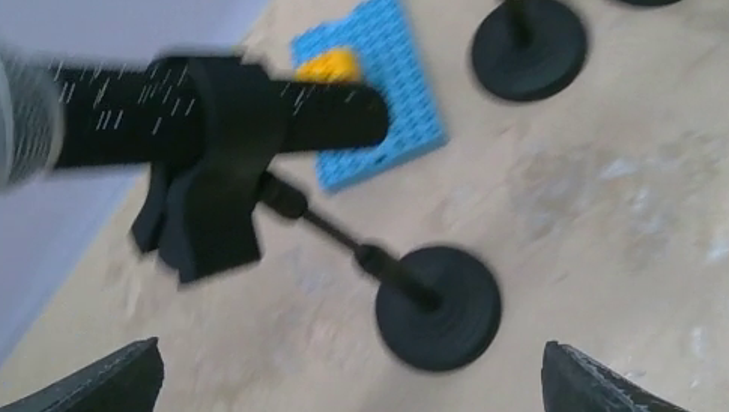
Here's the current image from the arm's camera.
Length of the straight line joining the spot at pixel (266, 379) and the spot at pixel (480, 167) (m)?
Just about 0.274 m.
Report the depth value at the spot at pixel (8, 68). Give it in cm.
I'd estimate 19.4 cm.
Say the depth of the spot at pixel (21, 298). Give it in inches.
It's about 30.2 in away.
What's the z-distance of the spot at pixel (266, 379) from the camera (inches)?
Roughly 23.2 in from the viewpoint.
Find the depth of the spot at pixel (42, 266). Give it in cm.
76.8 cm.
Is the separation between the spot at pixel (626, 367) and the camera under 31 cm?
No.
